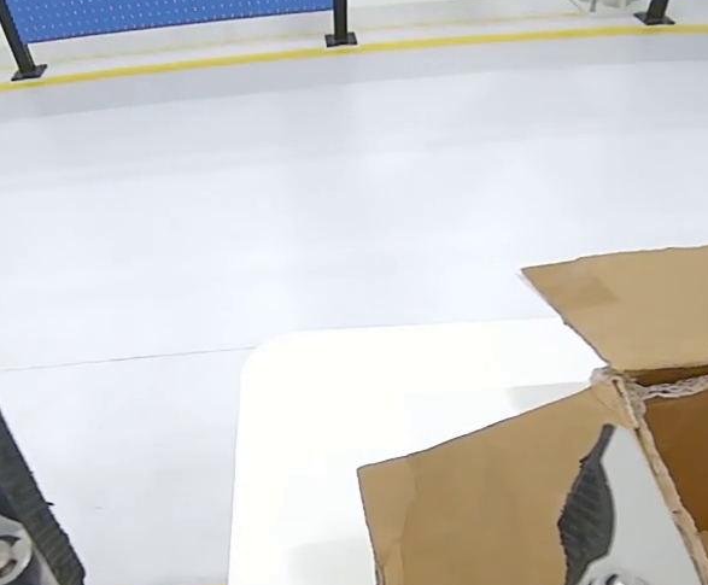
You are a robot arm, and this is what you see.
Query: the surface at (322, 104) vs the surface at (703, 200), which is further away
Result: Of the surface at (322, 104) and the surface at (703, 200), the one sitting further away is the surface at (322, 104).
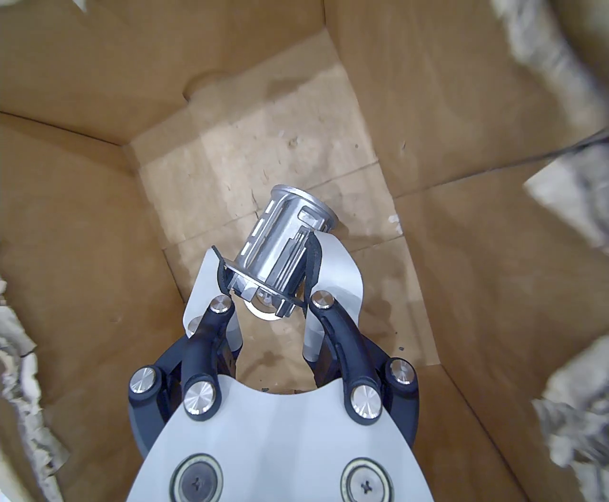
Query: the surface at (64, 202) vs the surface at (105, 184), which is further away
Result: Of the surface at (64, 202) and the surface at (105, 184), the one sitting further away is the surface at (105, 184).
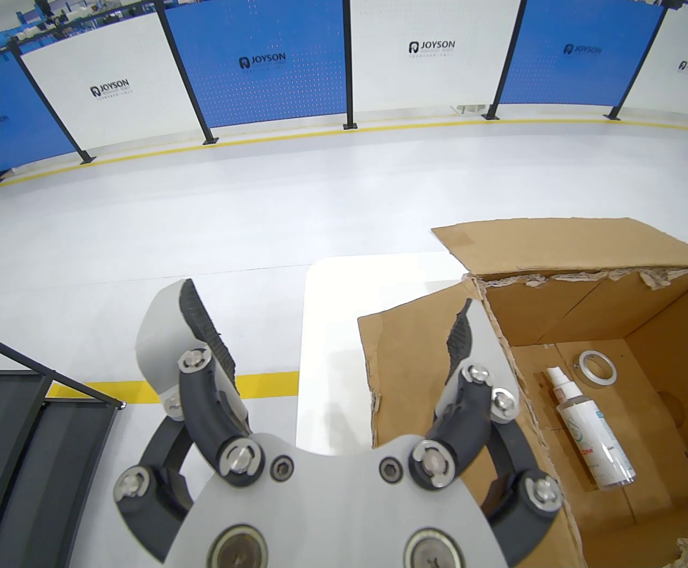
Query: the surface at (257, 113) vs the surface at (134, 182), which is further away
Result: Of the surface at (257, 113) and the surface at (134, 182), the one sitting further away is the surface at (257, 113).
